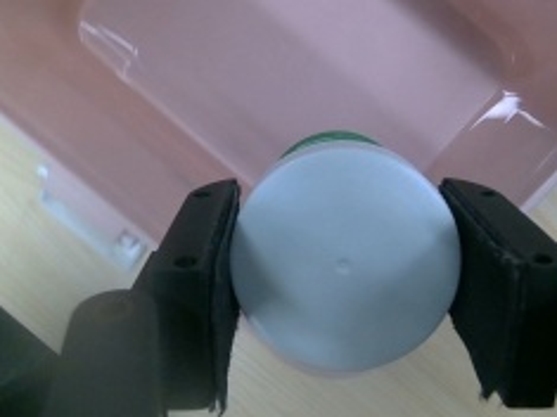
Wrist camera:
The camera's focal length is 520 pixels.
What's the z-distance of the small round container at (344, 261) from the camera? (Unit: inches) roughly 3.4in
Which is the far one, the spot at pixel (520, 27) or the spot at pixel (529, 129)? the spot at pixel (520, 27)
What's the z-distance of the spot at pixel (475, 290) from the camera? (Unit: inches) roughly 3.3in
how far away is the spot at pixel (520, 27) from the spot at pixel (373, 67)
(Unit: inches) roughly 2.9in
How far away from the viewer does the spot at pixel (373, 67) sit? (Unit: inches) roughly 10.7in
